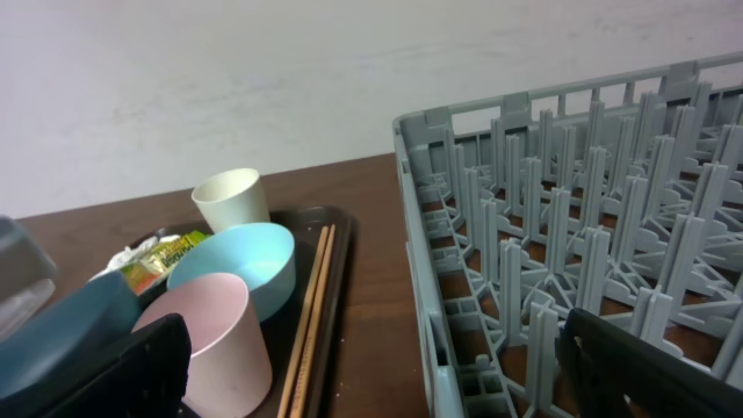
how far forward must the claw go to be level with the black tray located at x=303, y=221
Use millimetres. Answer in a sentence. The forward offset of the black tray located at x=303, y=221 from the gripper's fingertips along the gripper's pointing direction is 354 mm.
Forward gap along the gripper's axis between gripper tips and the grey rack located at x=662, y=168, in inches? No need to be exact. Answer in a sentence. The gripper's remaining advance to be level with the grey rack located at x=662, y=168 is 9 in.
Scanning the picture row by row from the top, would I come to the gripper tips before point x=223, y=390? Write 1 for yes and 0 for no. 1.
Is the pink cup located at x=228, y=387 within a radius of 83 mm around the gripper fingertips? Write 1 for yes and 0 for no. 0
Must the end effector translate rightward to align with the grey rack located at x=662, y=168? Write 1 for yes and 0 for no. 1
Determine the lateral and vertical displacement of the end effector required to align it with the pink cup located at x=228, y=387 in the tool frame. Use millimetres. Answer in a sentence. Aligning the claw with the pink cup located at x=228, y=387 in the gripper frame takes 86 mm to the left and 124 mm down.
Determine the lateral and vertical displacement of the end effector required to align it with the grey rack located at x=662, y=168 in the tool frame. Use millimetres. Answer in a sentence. To line the gripper up with the grey rack located at x=662, y=168 in its own frame, it should move 244 mm to the right and 29 mm down.
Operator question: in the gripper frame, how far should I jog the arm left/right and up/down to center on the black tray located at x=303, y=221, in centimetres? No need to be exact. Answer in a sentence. To center the black tray located at x=303, y=221 on the tool axis, the gripper moves 8 cm to the left and 14 cm down.
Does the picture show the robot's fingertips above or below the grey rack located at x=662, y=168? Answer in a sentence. In the picture, the robot's fingertips are below the grey rack located at x=662, y=168.
